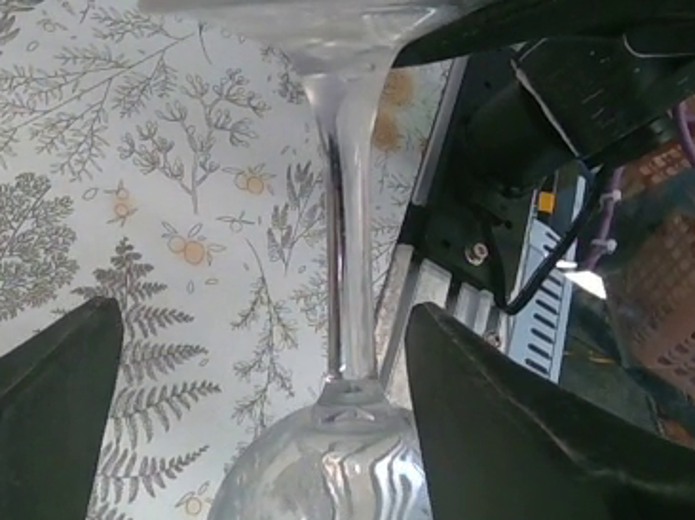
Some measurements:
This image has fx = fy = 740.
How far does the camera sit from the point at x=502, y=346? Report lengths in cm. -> 45.9
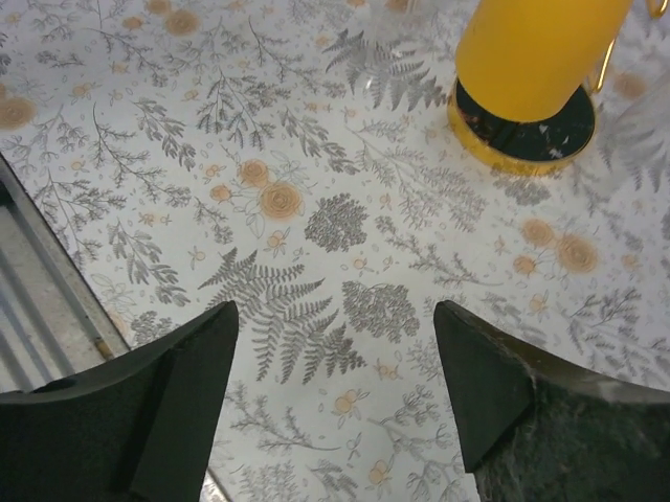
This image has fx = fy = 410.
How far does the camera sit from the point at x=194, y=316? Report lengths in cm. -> 35.0
